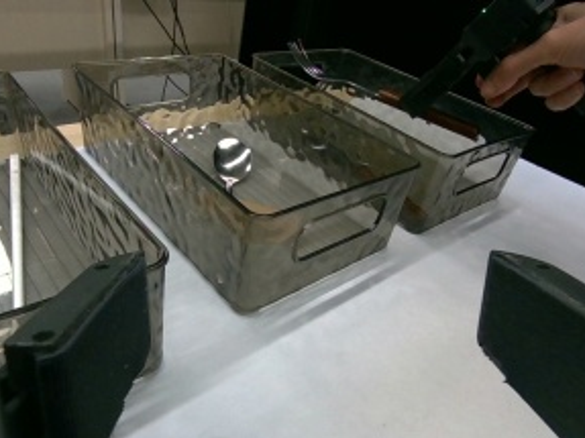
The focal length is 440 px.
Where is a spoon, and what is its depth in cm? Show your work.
Pixel: (231, 155)
Edge pixels: (216, 148), (244, 175)
Size in pixels = √((244 − 216)² + (175 − 148)²) = 39 px
Real size ≈ 3.5 cm
Depth = focal length × real size / size in pixels = 440 × 3.5 / 39 = 39.5 cm
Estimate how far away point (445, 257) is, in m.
0.36
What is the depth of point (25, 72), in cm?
144.0
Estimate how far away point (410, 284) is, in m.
0.33
